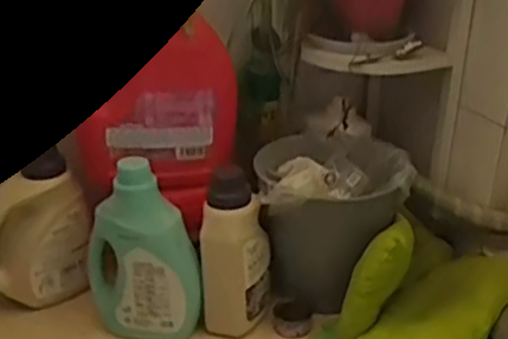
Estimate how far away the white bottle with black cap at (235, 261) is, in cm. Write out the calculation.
Edge pixels: (229, 164), (241, 337)
Actual span: about 27.6 cm
Apparent span = sqrt((241 - 229)^2 + (337 - 164)^2) = 173 px
Focal length: about 680 px
Distance from the camera = focal length * actual span / apparent span = 680 * 27.6 / 173 = 108.5 cm
